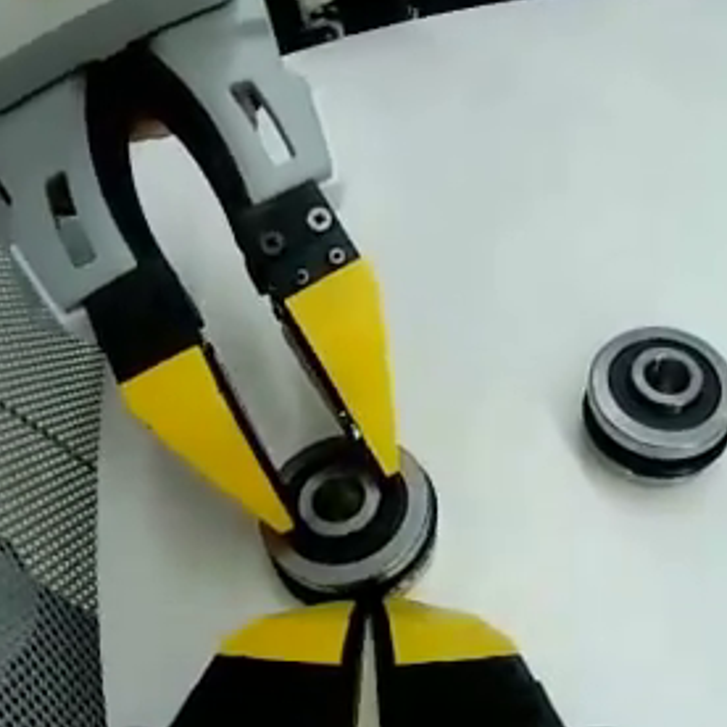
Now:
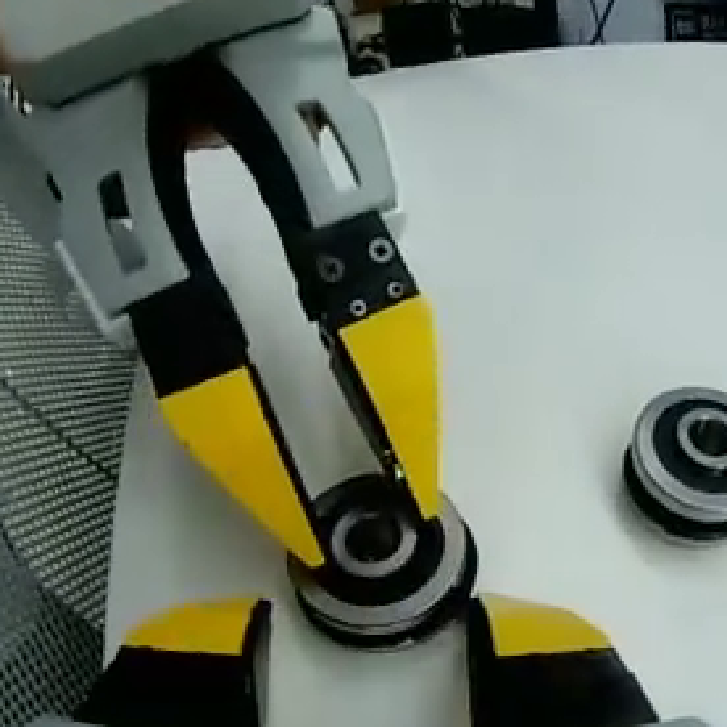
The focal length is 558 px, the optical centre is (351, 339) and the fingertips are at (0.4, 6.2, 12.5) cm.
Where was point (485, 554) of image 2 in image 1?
[444, 508]
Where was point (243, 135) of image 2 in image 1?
[182, 122]
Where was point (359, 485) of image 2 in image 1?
[322, 449]
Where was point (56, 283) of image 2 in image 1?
[23, 286]
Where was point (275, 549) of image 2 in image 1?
[247, 519]
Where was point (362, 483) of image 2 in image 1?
[325, 446]
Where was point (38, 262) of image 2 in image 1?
[3, 268]
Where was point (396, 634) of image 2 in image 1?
[368, 590]
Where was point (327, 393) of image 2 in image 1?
[286, 363]
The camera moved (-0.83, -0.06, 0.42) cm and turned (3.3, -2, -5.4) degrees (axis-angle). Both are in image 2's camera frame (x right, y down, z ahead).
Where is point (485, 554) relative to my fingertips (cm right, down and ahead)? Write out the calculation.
In image 1: (444, 508)
Lens distortion: too large to triangulate
Estimated depth ≈ 13.1 cm
Right of the camera ≈ 3.4 cm
Down from the camera ≈ 5.5 cm
Offset = (right, down, depth) - fingertips = (3.4, 5.5, 13.1) - (0.4, 6.2, 12.5) = (3.0, -0.7, 0.6) cm
Is that point where the fingertips would close? maybe
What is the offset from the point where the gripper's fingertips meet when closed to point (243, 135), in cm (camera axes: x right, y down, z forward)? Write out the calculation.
In image 1: (182, 122)
Lens distortion: too large to triangulate
Estimated depth ≈ 13.1 cm
Right of the camera ≈ -2.7 cm
Down from the camera ≈ -5.1 cm
Offset = (right, down, depth) - fingertips = (-2.7, -5.1, 13.1) - (0.4, 6.2, 12.5) = (-3.1, -11.3, 0.6) cm
Is that point where the fingertips would close? no
